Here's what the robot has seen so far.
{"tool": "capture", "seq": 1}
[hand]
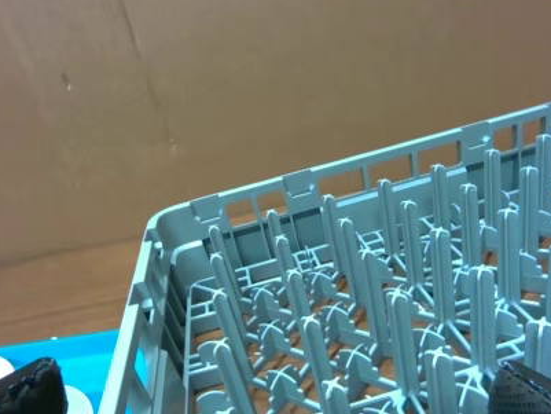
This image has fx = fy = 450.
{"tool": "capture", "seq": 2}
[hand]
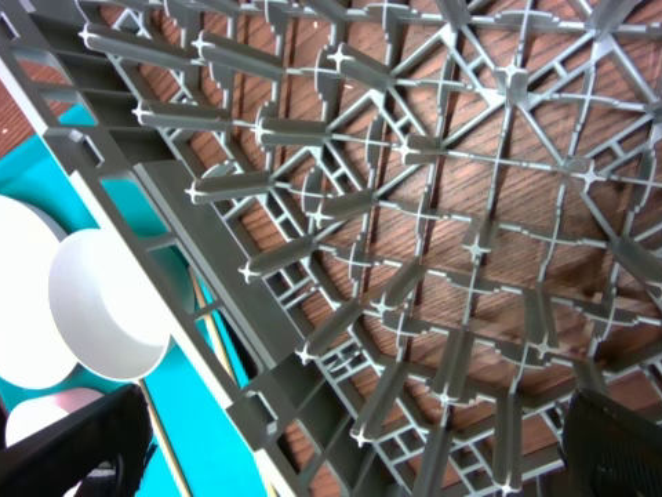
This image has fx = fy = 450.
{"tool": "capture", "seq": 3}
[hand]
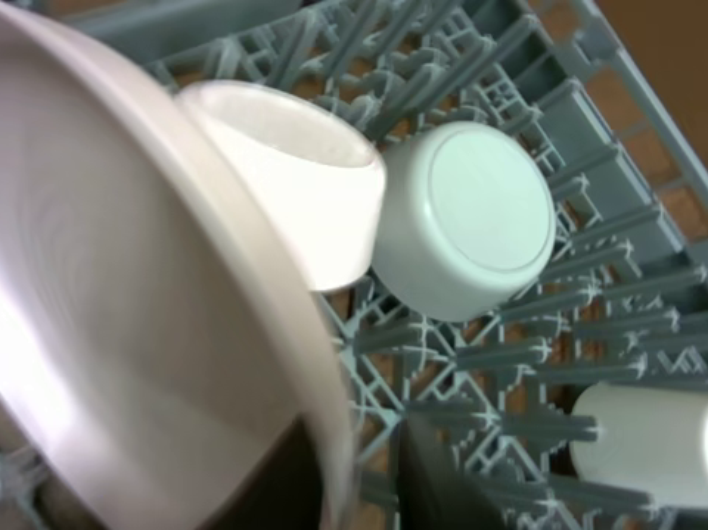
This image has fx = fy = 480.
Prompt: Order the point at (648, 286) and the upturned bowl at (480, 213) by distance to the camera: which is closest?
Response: upturned bowl at (480, 213)

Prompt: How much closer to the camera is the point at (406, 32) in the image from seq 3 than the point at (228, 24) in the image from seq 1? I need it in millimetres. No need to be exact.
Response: 161

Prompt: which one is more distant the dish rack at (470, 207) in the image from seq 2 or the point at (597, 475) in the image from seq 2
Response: dish rack at (470, 207) in the image from seq 2

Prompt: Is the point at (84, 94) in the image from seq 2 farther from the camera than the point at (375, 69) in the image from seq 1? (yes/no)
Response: no

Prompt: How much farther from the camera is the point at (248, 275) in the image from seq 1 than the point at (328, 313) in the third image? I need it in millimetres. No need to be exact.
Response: 155

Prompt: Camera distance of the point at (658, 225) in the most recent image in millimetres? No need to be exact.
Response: 373

